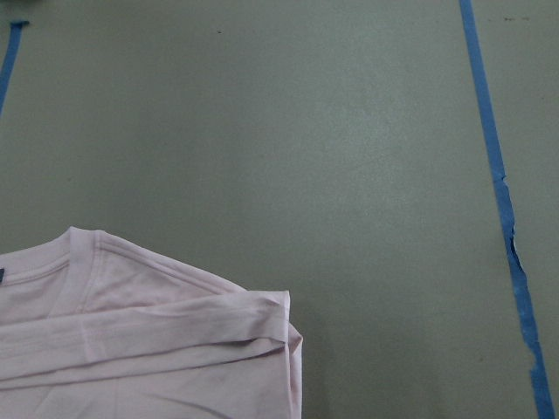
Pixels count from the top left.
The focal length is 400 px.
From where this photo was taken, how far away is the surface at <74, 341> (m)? Estimated at 0.273 m.
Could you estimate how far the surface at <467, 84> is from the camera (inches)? 12.7 in or so.
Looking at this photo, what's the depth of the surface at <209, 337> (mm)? It's roughly 268 mm from the lens.
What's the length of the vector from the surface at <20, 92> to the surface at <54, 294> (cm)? Looks like 18.2 cm.
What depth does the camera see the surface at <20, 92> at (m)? The depth is 0.344 m.
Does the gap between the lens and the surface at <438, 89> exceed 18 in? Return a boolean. false
